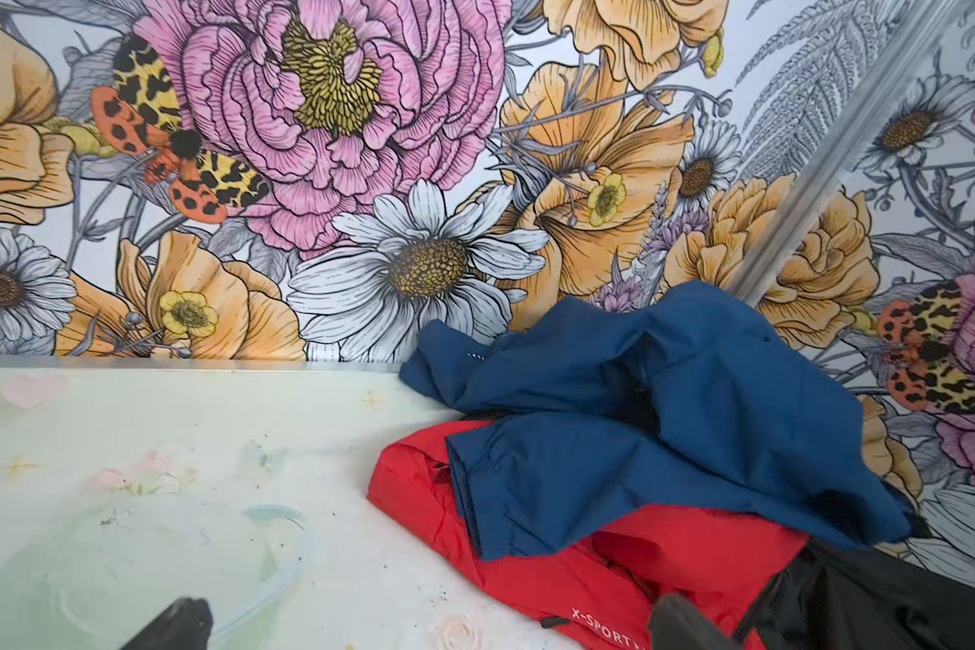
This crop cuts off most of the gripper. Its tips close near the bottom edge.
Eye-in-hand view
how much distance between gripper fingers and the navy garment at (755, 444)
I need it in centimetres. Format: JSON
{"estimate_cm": 34.3}
